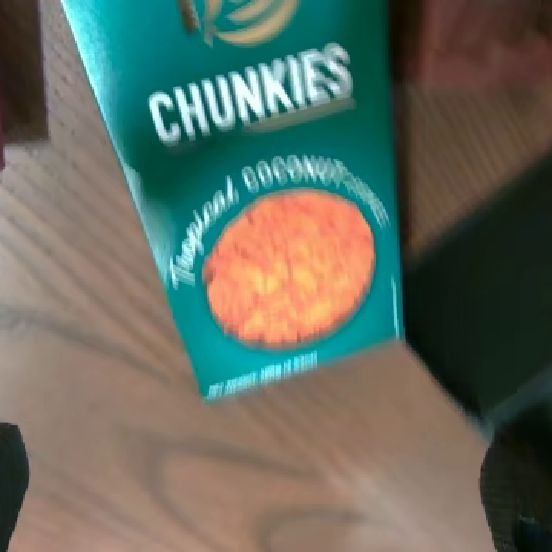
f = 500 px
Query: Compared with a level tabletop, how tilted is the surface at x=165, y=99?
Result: ~2°
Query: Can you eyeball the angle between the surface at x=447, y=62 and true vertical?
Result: ~87°
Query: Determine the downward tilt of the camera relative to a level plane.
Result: ~56°
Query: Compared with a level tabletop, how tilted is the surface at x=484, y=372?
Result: ~89°
